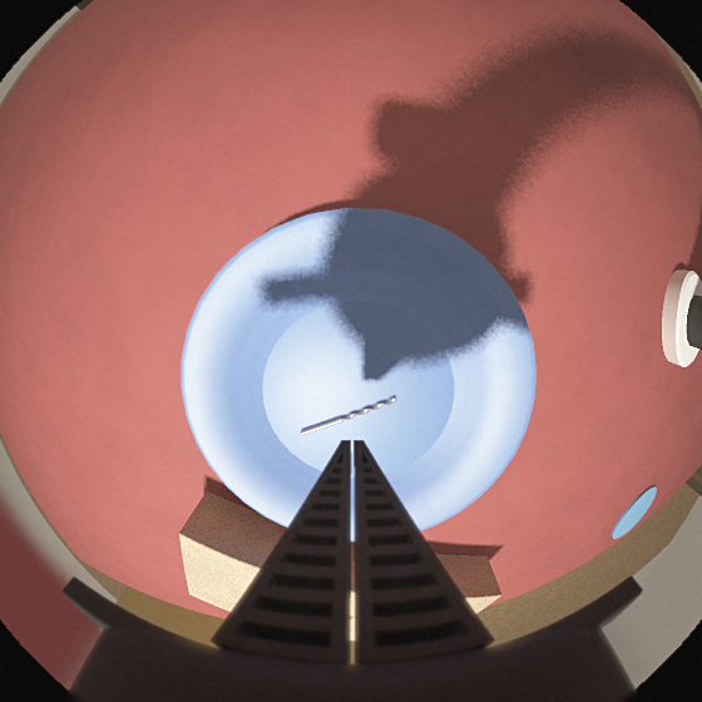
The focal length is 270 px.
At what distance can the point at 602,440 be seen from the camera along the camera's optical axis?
0.152 meters

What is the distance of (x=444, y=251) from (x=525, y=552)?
0.951 ft

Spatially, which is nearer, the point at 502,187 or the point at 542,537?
the point at 502,187

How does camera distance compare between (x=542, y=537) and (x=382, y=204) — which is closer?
(x=382, y=204)

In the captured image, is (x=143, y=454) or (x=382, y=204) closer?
(x=382, y=204)

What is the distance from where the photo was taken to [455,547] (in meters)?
0.177

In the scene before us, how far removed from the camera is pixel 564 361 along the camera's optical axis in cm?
13.7

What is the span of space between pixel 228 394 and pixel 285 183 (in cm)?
11.4

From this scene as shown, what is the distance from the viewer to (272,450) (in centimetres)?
14.8

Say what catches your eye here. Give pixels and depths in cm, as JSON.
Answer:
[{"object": "plate", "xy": [352, 350], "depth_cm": 13.6}]

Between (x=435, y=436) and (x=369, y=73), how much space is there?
21.8 centimetres

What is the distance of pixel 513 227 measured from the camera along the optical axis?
0.397ft

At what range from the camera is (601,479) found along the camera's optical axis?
162 millimetres

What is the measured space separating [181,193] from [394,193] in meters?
0.122

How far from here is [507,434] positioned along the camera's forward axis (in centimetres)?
12.7

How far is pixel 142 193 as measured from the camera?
0.120m

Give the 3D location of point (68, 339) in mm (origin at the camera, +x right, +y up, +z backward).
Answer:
(-241, 10, -145)

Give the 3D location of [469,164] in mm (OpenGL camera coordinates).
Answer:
(63, 99, -114)
